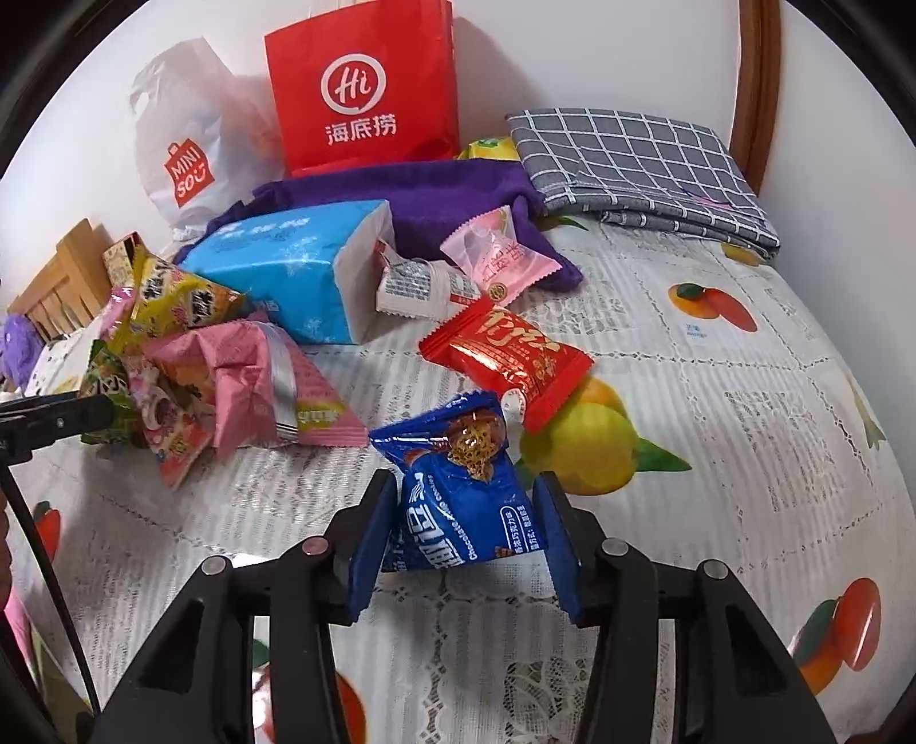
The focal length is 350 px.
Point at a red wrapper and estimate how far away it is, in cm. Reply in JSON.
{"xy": [485, 342], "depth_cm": 15.9}
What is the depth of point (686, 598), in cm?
5.7
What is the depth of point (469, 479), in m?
0.10
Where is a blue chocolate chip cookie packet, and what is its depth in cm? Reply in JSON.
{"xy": [465, 507], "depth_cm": 9.8}
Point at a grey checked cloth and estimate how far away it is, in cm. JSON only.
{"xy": [637, 169], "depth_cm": 33.0}
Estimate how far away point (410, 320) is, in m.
0.21
